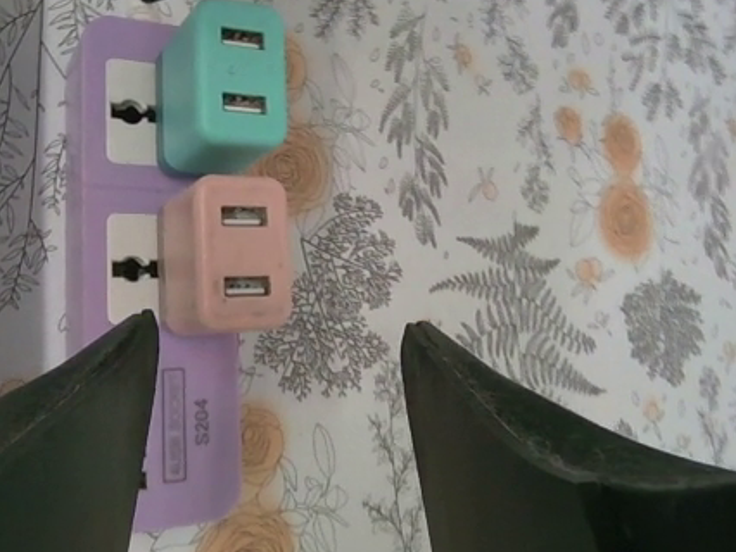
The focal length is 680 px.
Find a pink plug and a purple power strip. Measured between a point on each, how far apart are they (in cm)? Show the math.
Pink plug: at (227, 271), depth ≈ 17.1 cm
Purple power strip: at (192, 452), depth ≈ 20.7 cm
Gap across the image ≈ 5.8 cm
Depth gap = 20.7 - 17.1 = 3.6 cm
Total distance = √(gap across the image² + depth gap²) = √(5.8² + 3.6²) = 6.8 cm
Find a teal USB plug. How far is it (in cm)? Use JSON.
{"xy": [223, 64], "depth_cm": 17.7}
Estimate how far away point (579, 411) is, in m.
0.320
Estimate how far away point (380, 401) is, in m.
0.274
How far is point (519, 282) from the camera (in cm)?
31.3
